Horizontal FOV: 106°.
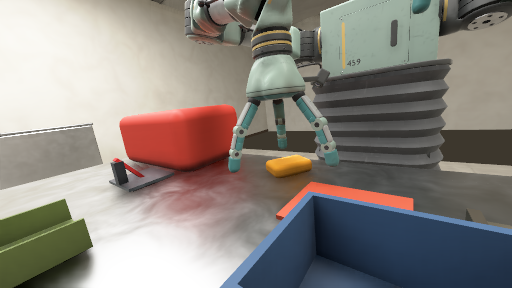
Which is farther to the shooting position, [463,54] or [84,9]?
[463,54]

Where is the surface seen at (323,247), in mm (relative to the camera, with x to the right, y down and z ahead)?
(49, 76, 142)

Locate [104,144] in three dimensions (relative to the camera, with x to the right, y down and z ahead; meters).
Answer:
(-2.410, 0.008, 3.077)

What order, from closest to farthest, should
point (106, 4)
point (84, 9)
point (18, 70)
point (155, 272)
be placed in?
point (155, 272) → point (18, 70) → point (84, 9) → point (106, 4)

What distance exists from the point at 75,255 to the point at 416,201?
0.342m

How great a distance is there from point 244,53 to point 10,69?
4577mm

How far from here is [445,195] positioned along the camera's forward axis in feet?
0.704

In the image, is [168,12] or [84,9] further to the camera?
[168,12]

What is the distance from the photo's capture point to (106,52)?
3.058m

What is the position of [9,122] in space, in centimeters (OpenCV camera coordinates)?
(-296.9, -25.9, 233.0)

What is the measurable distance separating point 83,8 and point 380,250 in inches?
168.12

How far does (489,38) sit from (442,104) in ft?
16.841

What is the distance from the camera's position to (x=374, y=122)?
18.87 inches

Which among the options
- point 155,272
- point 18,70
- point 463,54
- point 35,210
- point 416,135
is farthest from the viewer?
point 463,54

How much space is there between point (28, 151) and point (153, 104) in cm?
218.4

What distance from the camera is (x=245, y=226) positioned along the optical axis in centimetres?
20.1

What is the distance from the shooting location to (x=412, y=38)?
1.563 feet

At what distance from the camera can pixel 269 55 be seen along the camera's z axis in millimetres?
268

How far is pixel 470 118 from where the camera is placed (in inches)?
149.89

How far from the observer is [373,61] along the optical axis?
0.533 metres

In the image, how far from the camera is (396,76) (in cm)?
42.6

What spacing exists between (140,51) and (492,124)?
21.830 feet

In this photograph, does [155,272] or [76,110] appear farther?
[76,110]
